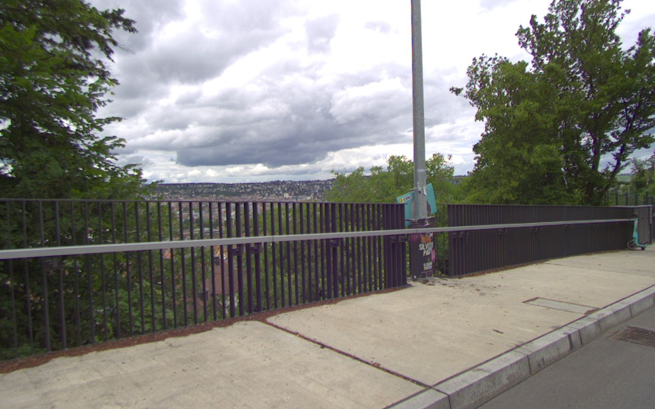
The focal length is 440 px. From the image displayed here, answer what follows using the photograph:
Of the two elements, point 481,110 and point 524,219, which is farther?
point 481,110

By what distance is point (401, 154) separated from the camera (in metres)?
37.1

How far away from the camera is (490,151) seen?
53.9ft

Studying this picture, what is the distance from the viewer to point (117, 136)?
842 cm

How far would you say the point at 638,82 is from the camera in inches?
543

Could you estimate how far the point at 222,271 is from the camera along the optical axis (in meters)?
56.6

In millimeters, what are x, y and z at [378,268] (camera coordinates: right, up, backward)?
(765, -937, -6777)

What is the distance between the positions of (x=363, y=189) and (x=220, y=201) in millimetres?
30039

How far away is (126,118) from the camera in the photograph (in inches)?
355

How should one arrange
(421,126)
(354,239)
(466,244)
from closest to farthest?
(354,239) < (421,126) < (466,244)

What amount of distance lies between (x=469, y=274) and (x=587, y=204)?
8.76 metres

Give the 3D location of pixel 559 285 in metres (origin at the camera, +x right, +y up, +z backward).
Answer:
(3.80, -1.27, -7.50)

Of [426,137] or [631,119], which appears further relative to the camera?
[631,119]

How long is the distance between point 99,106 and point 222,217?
25.6ft

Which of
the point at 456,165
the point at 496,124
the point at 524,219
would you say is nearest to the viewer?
the point at 524,219

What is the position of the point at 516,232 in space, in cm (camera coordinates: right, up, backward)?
(410, -58, -990)

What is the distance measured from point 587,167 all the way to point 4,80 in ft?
52.5

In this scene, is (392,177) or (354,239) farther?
(392,177)

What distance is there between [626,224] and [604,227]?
2.26 metres

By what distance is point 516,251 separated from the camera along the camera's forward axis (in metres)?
9.90

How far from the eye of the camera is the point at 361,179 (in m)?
34.4

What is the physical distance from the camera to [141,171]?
10.1 m

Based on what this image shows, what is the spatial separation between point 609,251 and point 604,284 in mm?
6899
